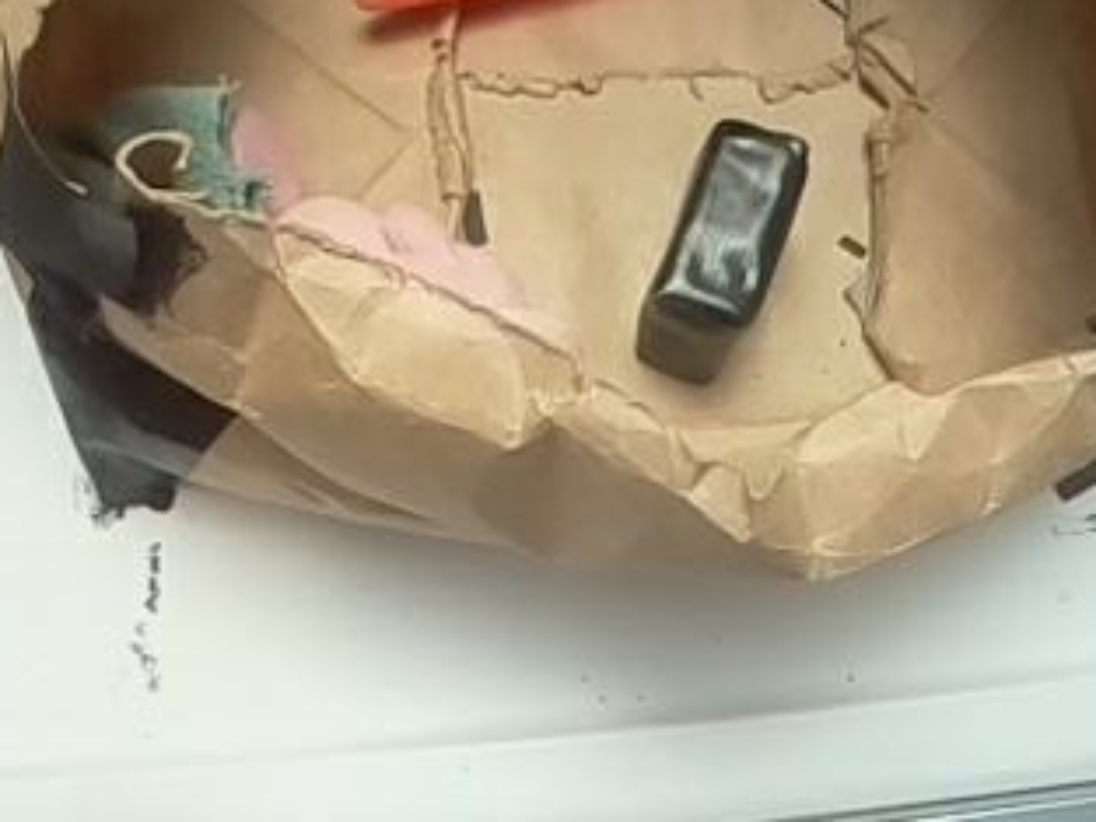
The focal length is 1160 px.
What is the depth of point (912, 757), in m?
0.272
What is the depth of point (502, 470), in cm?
17.3
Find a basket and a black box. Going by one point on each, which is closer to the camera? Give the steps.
Basket: at (512, 421), depth ≈ 16.5 cm
Black box: at (723, 246), depth ≈ 24.6 cm
Compare the depths: 16.5 < 24.6
Answer: basket
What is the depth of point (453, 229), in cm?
27.9
